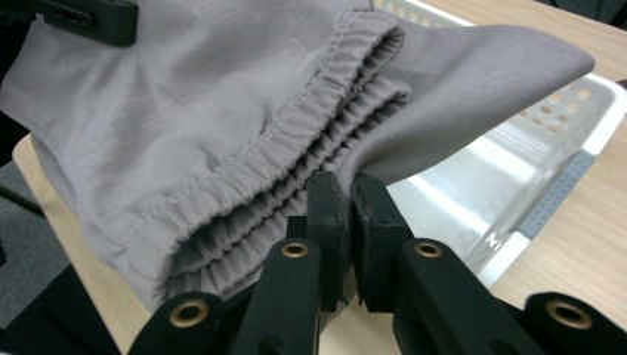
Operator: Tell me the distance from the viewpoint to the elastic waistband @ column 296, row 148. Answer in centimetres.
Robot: 11.4 centimeters
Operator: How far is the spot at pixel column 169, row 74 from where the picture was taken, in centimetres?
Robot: 16.2 centimeters
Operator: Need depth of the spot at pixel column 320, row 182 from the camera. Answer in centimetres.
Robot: 9.7 centimeters
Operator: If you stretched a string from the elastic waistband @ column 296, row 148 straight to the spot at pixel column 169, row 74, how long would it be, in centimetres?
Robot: 9.3 centimeters
